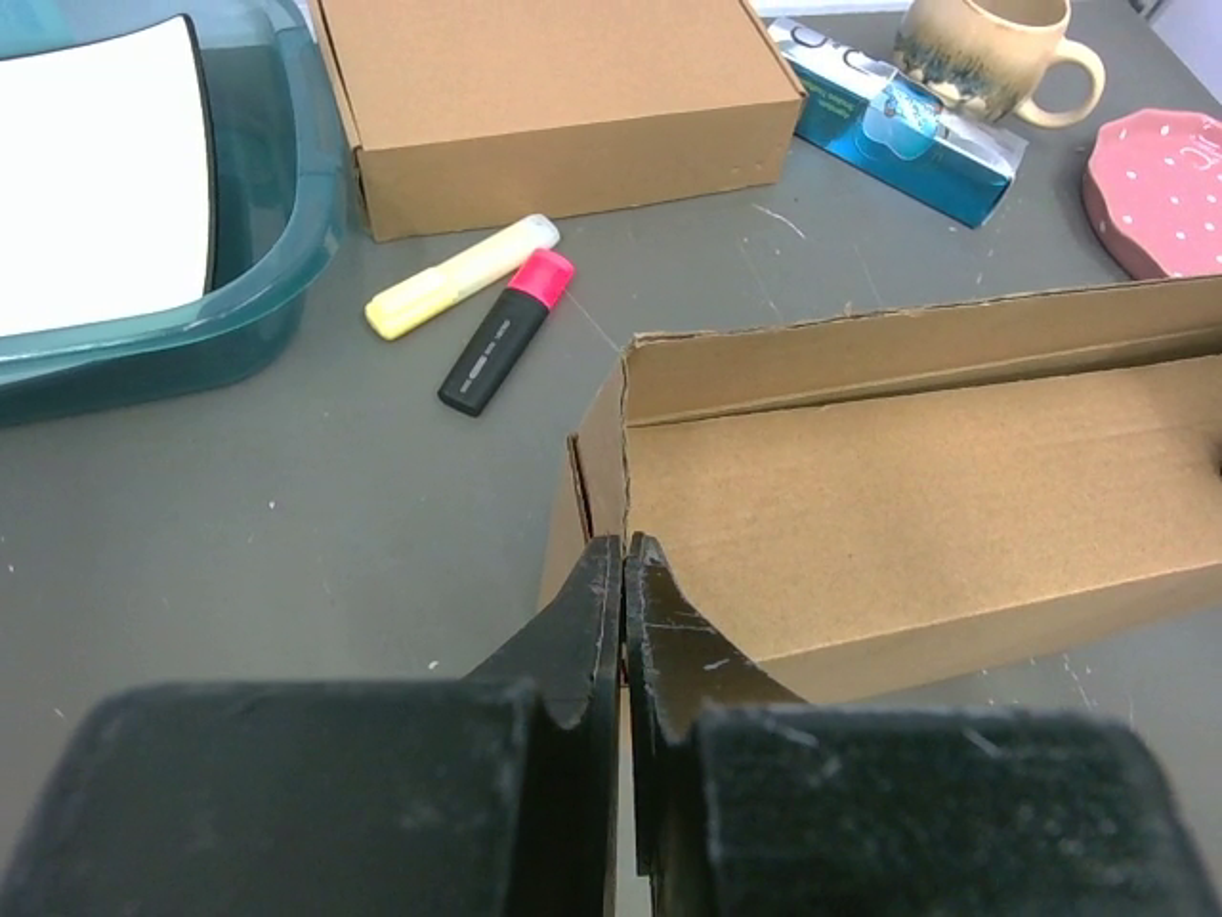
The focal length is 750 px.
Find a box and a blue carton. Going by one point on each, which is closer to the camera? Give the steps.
Box: at (489, 113), depth ≈ 39.1 cm
Blue carton: at (867, 113), depth ≈ 48.5 cm
Depths: 39.1 < 48.5
Closer to the camera: box
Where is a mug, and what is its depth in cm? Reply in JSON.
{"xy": [982, 56], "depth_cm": 46.9}
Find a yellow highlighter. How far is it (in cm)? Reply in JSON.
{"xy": [440, 287], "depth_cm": 39.1}
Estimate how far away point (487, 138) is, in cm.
38.4
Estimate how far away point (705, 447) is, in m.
0.18
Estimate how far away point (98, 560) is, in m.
0.32
